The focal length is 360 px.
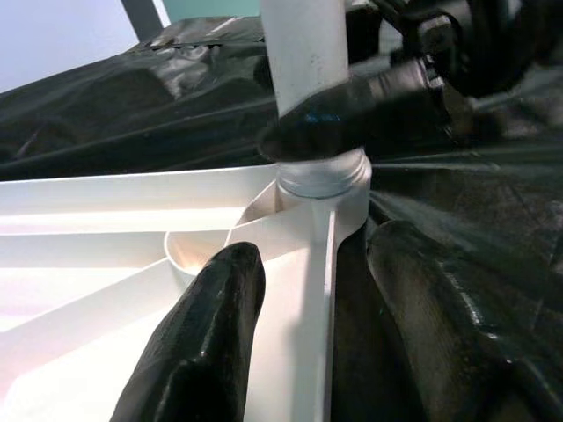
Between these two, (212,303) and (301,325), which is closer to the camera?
(212,303)

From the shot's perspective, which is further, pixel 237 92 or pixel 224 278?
pixel 237 92

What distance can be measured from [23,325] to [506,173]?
26.6cm

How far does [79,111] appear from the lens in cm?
36.0

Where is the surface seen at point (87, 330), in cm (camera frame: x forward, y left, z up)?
(16.8, 9.1, -5.5)

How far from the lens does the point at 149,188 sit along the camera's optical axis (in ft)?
0.728

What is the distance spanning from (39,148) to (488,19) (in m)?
0.353

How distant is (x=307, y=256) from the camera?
0.599 ft

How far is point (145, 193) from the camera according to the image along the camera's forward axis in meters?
0.225

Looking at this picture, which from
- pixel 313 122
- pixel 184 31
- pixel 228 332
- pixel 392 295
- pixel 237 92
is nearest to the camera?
pixel 228 332

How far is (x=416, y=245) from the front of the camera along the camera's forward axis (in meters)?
0.079

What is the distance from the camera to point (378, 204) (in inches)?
8.61

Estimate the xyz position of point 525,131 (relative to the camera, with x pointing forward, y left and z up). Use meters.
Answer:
(0.240, -0.164, 0.055)

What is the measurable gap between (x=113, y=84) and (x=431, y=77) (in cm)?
36.3

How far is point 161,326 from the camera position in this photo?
0.220 ft

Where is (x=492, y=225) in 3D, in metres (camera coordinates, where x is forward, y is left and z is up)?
(0.193, -0.113, -0.007)

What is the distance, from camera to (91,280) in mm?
201

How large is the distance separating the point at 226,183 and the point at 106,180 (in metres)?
0.077

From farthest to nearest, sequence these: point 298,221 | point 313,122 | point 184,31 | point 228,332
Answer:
point 184,31, point 298,221, point 313,122, point 228,332

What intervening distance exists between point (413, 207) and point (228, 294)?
0.550 ft

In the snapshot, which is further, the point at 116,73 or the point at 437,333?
the point at 116,73

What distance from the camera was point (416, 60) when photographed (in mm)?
141

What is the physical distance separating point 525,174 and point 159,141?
263 millimetres
